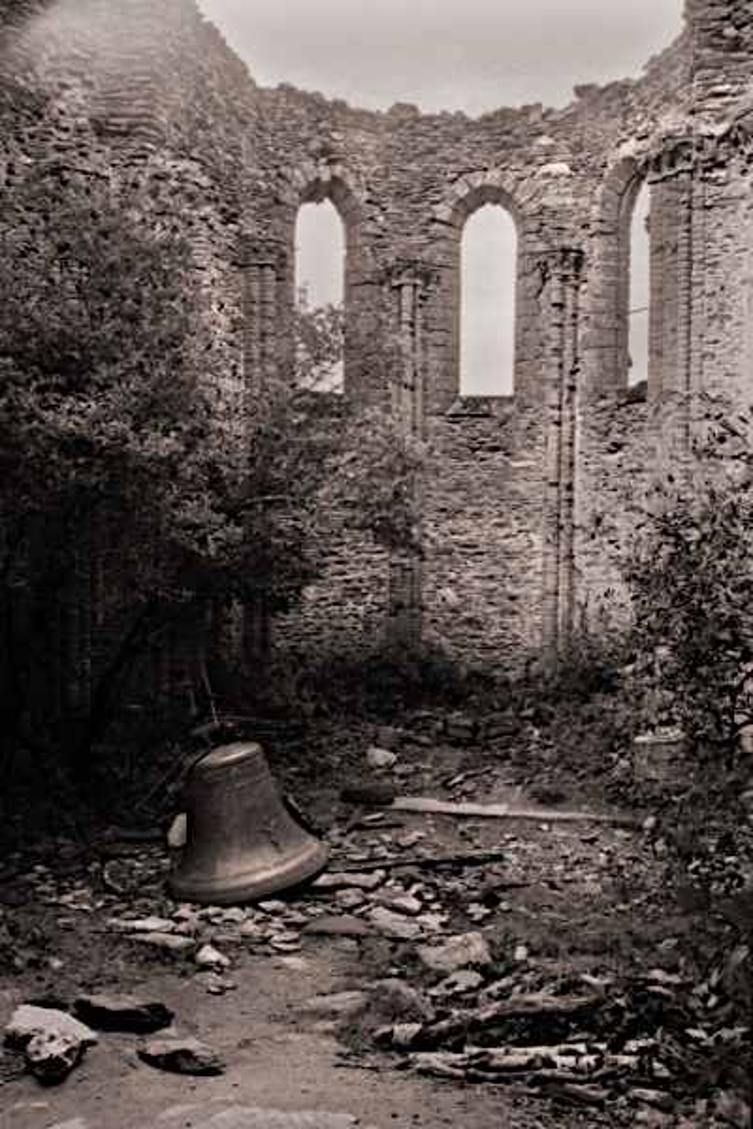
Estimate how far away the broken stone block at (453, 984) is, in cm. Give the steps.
Endpoints: (429, 989), (484, 979)
True size ≈ 33.9 cm
Size in the image = √((484 - 429)² + (989 - 979)²) = 56 px
Focal length ≈ 1020 px
Depth = focal length · true size / size in the image = 1020 · 33.9 / 56 = 617.5 cm
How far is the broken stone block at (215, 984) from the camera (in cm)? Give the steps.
Endpoints: (194, 976), (235, 987)
True size ≈ 26.9 cm
Size in the image = √((235 - 194)² + (987 - 976)²) = 42 px
Depth = focal length · true size / size in the image = 1020 · 26.9 / 42 = 653.3 cm
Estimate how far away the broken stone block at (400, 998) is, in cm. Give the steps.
Endpoints: (368, 1008), (433, 1008)
True size ≈ 37.4 cm
Size in the image = 433 - 368 = 65 px
Depth = focal length · true size / size in the image = 1020 · 37.4 / 65 = 586.9 cm
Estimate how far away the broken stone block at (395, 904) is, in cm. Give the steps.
Endpoints: (376, 899), (422, 906)
True size ≈ 35.4 cm
Size in the image = √((422 - 376)² + (906 - 899)²) = 47 px
Depth = focal length · true size / size in the image = 1020 · 35.4 / 47 = 768.3 cm
